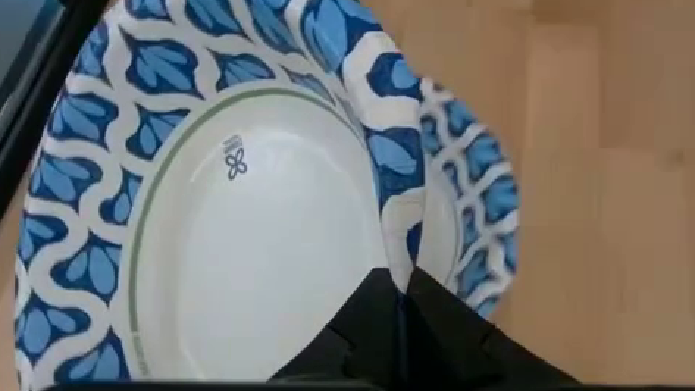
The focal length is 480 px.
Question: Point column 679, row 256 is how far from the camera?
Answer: about 264 millimetres

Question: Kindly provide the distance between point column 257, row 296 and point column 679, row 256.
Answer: about 239 millimetres

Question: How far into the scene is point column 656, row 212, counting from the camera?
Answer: about 276 millimetres

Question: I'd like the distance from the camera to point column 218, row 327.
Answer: about 172 millimetres

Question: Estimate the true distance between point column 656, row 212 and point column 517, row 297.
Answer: about 97 millimetres

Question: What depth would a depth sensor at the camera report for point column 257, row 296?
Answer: about 167 millimetres

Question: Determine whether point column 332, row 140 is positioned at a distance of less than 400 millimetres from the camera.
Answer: yes

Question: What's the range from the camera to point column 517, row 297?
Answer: about 273 millimetres

